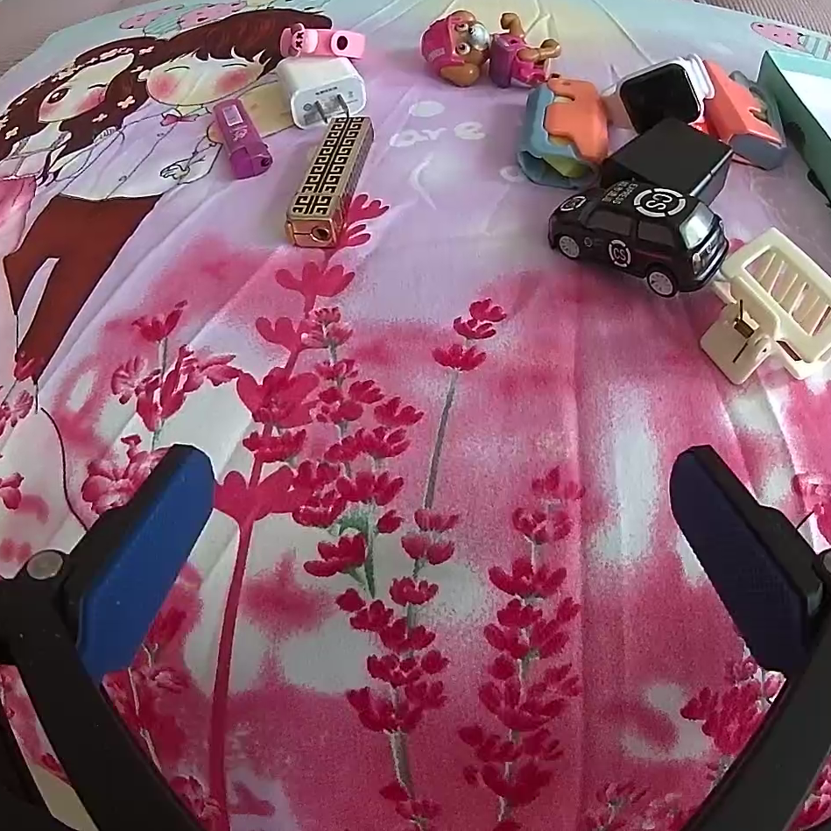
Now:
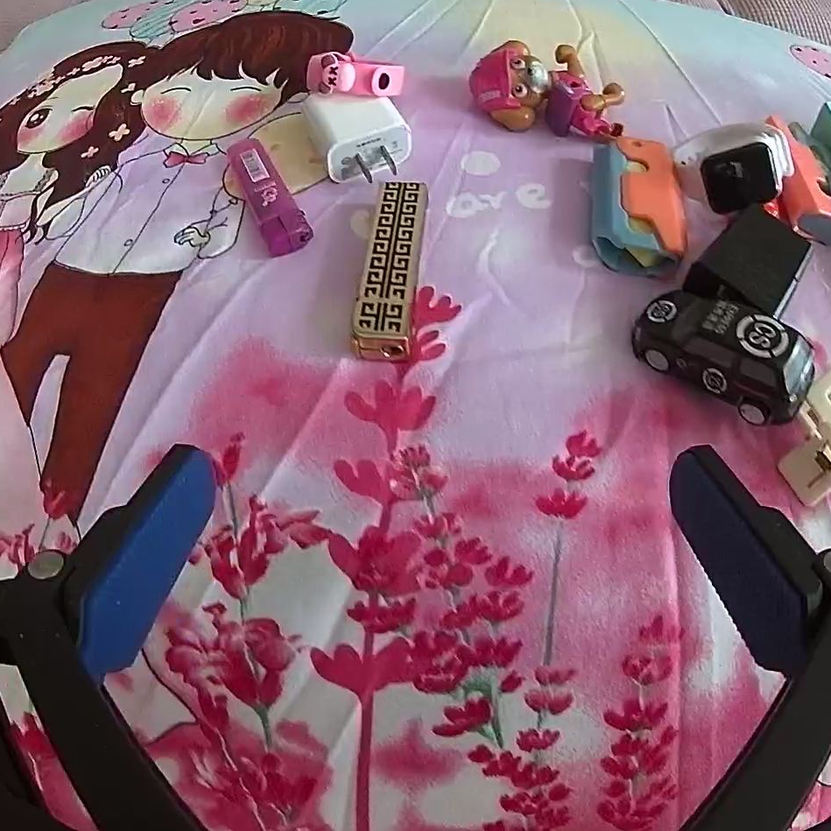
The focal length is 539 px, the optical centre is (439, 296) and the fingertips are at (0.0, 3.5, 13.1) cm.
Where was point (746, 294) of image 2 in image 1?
[652, 181]
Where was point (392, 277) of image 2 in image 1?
[327, 178]
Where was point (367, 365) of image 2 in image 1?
[300, 250]
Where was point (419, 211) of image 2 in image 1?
[360, 137]
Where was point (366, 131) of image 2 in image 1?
[324, 81]
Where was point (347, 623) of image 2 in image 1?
[240, 451]
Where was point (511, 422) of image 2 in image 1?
[420, 292]
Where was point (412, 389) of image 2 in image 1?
[336, 267]
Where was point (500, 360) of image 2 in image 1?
[418, 246]
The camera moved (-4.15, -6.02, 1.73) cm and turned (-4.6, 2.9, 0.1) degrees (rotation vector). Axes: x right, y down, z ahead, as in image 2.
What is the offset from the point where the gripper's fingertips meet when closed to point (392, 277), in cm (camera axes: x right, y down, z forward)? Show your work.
Match in image 1: (327, 178)
Lens distortion: small
Corrected for the turn = (327, 178) rotated by (4.6, -2.9, -0.1) degrees = (295, 130)
Shift in y = 130 - 277 = -147 px
Pixels from centre = 130 - 296 = -166 px
Depth = (focal length · move down - pixels from centre · move ahead) / shift = (539 · (-6.02) - (-166) · 1.73) / (-147) = (-3244.78 - (-287.18)) / (-147) = -2957.6 / (-147) = 20.1 cm
Right of the camera = (x - centre x) · depth / focal length = (392 - 439) · 20.1 / 539 = -1.8 cm
Down from the camera = (y - centre y) · depth / focal length = (277 - 296) · 20.1 / 539 = -0.7 cm
From the fingertips = (right, down, depth) - fingertips = (-1.8, -0.7, 20.1) - (0.0, 3.5, 13.1) = (-1.8, -4.2, 7.0) cm
Between the fingers? no
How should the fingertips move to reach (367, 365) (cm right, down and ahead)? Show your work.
Match in image 1: (300, 250)
Lens distortion: small
Corrected for the turn = (300, 250) rotated by (4.6, -2.9, -0.1) degrees = (269, 205)
Shift in y = 205 - 365 = -160 px
Pixels from centre = 205 - 296 = -91 px
Depth = (focal length · move down - pixels from centre · move ahead) / shift = (539 · (-6.02) - (-91) · 1.73) / (-160) = (-3244.78 - (-157.43)) / (-160) = -3087.35 / (-160) = 19.3 cm
Right of the camera = (x - centre x) · depth / focal length = (367 - 439) · 19.3 / 539 = -2.6 cm
Down from the camera = (y - centre y) · depth / focal length = (365 - 296) · 19.3 / 539 = 2.5 cm
From the fingertips = (right, down, depth) - fingertips = (-2.6, 2.5, 19.3) - (0.0, 3.5, 13.1) = (-2.6, -1.0, 6.2) cm
Between the fingers? no
